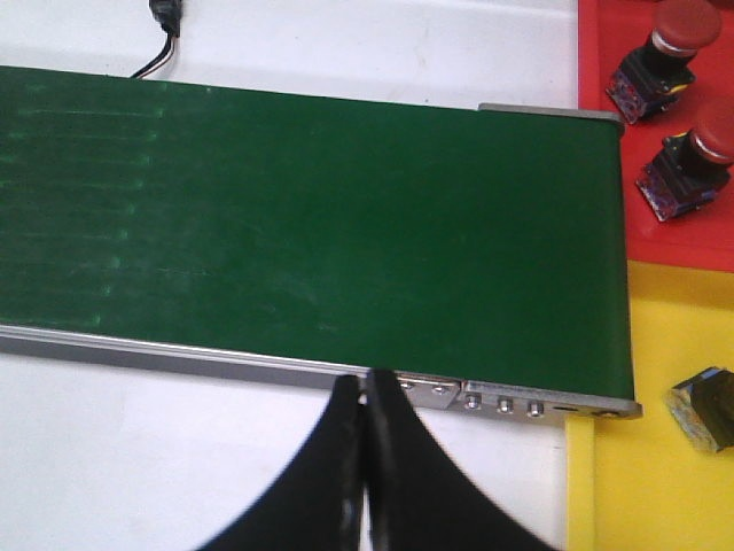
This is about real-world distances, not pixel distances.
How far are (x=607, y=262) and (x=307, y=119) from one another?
17.1 centimetres

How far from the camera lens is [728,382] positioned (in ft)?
0.922

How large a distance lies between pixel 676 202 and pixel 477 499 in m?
0.321

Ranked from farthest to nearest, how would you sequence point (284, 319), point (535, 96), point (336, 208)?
point (535, 96), point (336, 208), point (284, 319)

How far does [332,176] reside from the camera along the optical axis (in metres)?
0.295

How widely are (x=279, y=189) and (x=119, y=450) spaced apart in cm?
16.7

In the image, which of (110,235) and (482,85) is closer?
(110,235)

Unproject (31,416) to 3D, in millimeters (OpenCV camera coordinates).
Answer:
(-185, 86, 318)

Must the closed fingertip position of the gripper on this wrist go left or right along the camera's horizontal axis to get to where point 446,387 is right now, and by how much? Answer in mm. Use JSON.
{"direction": "right", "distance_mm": 35}

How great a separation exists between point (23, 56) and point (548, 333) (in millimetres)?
411

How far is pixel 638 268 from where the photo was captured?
1.044 ft

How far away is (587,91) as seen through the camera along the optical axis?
1.182ft

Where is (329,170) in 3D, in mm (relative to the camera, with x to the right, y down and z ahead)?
(-18, -48, 297)

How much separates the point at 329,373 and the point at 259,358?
3.3 centimetres

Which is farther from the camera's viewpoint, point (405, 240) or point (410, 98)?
point (410, 98)

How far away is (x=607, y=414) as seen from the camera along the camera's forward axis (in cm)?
25.9

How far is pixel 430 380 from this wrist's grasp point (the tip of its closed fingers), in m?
0.145

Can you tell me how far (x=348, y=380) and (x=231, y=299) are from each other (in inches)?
6.83

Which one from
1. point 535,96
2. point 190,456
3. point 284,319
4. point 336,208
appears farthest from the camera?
point 535,96

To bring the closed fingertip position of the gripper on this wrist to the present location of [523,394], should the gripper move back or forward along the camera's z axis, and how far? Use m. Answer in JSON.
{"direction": "forward", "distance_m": 0.136}

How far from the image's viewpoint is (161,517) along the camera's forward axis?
298 mm

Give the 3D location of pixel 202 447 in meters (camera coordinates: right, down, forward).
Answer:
(-0.088, 0.101, 0.311)

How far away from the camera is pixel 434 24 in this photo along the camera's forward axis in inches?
16.68

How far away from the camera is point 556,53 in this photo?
1.353 feet

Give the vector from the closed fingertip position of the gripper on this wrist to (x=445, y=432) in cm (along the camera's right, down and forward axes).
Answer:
(4.3, 6.2, 19.7)

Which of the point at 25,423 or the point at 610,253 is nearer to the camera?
the point at 610,253

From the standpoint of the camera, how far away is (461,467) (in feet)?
1.006
